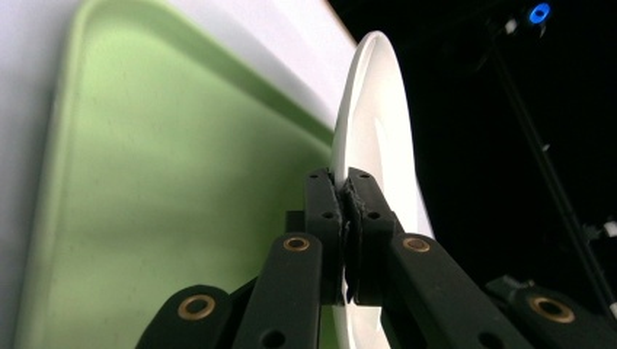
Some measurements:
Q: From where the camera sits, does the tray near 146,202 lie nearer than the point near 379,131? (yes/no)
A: yes
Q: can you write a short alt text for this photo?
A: a black robot gripper pinches the rim of a white dish beside a green tray.
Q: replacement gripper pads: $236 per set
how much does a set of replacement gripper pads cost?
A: $236 per set
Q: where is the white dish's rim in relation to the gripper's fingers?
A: between them
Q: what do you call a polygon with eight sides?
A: a polygon with eight sides is called an octagon.
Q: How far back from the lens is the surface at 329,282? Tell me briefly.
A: The camera is 3.3 in from the surface at 329,282.
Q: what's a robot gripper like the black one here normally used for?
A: it's used for grabbing, holding and moving objects.
